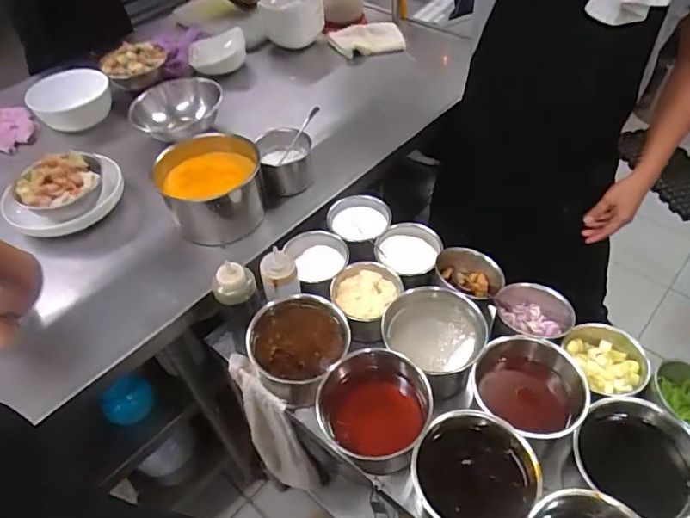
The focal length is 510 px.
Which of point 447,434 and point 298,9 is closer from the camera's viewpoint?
point 447,434

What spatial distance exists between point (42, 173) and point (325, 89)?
0.676 m

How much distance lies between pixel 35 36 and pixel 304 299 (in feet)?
3.346

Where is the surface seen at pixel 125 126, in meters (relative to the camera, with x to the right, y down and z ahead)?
(-0.507, -0.307, 1.181)

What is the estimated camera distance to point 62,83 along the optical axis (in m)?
1.216

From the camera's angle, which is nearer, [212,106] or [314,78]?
[212,106]

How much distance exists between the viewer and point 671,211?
2.119m

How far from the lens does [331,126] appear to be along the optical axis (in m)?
1.241

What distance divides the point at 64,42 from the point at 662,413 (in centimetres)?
146.6

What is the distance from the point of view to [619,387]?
2.489 ft

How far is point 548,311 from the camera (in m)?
0.848

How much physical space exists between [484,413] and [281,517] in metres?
0.964

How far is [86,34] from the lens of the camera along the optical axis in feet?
4.182

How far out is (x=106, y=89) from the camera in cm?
120.7

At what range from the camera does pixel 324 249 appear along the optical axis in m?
0.963

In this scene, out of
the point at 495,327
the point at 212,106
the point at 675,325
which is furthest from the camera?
the point at 675,325

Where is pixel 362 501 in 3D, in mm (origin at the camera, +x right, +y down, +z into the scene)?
(41, 570, 1203)

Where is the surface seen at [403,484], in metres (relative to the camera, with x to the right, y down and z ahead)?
(0.083, 0.317, 0.721)

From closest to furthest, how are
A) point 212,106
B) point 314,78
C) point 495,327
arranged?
point 495,327 → point 212,106 → point 314,78

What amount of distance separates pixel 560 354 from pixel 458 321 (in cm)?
15.8

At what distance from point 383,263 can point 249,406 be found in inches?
12.98

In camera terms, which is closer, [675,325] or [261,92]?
[261,92]

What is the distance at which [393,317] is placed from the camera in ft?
2.681
